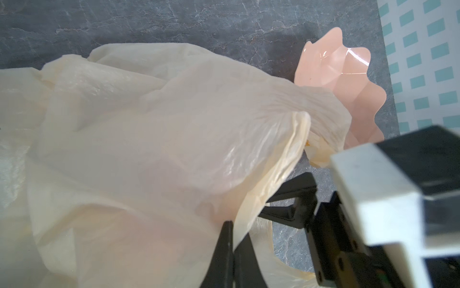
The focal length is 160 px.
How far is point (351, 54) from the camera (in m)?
0.35
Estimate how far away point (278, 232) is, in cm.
30.8
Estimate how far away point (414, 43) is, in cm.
48.1
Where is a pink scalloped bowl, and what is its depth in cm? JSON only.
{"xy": [333, 66], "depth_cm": 36.0}
